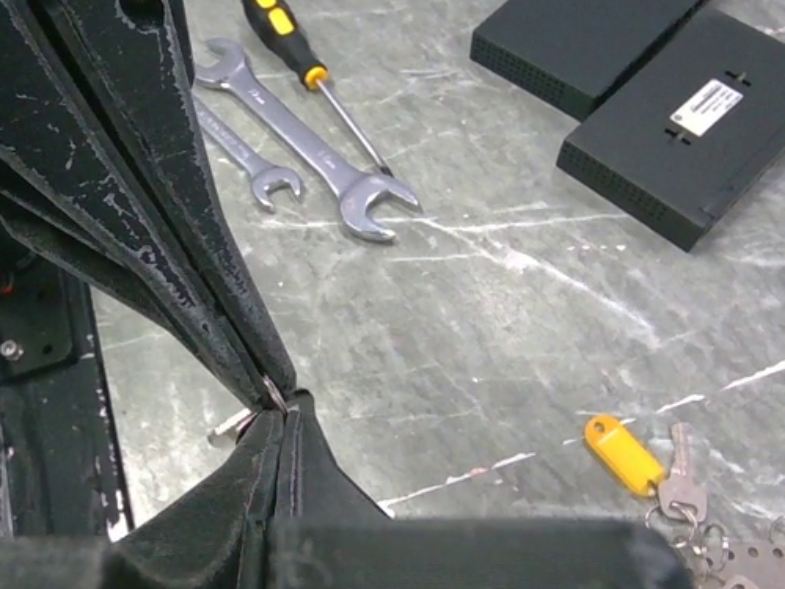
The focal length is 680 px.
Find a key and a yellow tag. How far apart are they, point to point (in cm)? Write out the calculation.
Key: pixel (683, 497), depth ≈ 34.5 cm
Yellow tag: pixel (609, 440), depth ≈ 36.1 cm
Difference in the image plane ≈ 4.1 cm
Depth difference = 36.1 − 34.5 = 1.6 cm
Straight-line distance = √(difference in the image plane² + depth difference²) = √(4.1² + 1.6²) = 4.4 cm
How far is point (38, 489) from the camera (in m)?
0.380
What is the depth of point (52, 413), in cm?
40.0
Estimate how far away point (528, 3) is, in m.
0.477
